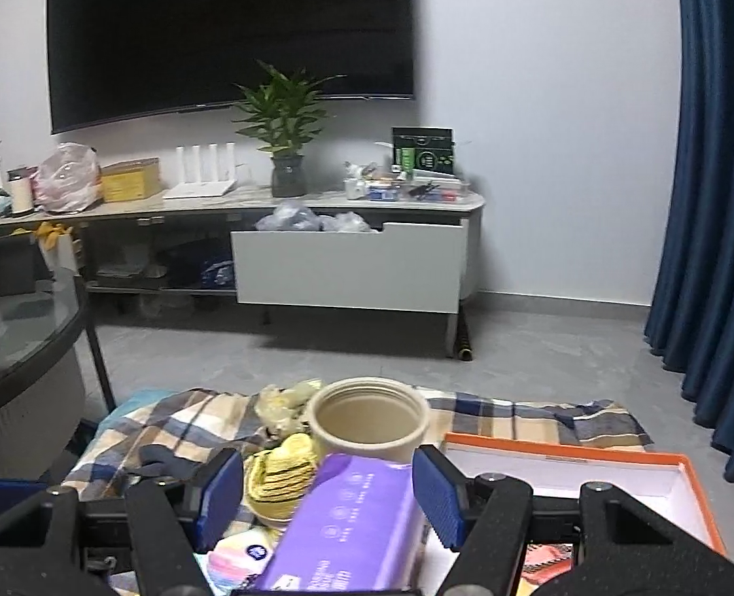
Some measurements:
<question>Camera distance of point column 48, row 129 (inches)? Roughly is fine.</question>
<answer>67 in</answer>
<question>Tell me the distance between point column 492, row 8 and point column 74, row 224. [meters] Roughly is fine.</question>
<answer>1.58 m</answer>
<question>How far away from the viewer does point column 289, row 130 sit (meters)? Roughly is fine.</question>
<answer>1.36 m</answer>
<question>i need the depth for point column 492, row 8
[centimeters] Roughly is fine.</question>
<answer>139 cm</answer>
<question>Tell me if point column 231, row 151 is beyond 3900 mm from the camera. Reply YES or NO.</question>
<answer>NO</answer>
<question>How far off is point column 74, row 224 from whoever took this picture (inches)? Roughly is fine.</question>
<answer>56 in</answer>
